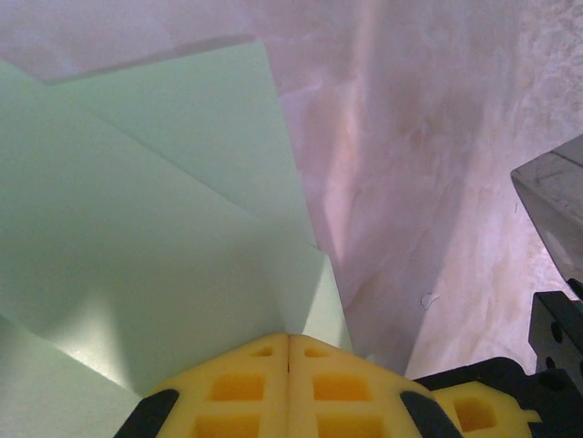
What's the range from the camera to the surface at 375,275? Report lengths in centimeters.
The camera is 12.4 centimeters from the surface at 375,275.
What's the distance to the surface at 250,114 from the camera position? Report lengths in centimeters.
8.4 centimeters from the camera.
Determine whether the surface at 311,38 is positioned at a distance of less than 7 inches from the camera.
Yes
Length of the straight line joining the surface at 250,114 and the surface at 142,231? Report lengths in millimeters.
36 millimeters
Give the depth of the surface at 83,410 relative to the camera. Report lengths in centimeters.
Maybe 6.5 centimeters.
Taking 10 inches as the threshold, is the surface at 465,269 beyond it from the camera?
No
